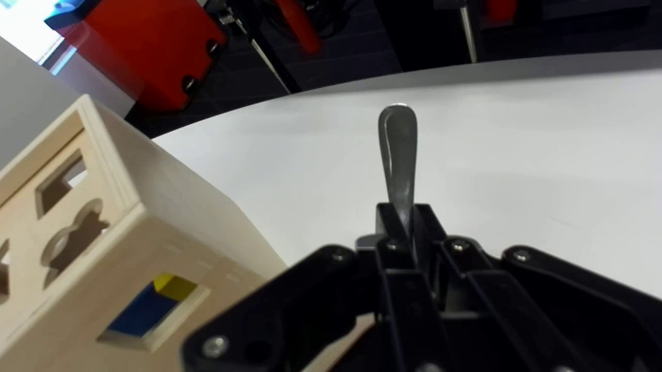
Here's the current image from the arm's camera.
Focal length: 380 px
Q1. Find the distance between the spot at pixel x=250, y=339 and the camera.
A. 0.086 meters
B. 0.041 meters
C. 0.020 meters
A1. A

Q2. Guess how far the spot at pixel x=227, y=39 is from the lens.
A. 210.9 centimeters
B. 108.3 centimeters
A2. A

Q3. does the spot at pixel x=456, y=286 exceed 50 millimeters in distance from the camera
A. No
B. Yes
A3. B

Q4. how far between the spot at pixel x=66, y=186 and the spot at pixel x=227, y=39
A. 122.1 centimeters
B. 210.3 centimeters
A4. B

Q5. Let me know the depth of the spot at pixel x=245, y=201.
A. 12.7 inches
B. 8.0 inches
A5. A

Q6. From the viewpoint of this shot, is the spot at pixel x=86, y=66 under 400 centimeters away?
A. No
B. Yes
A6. B

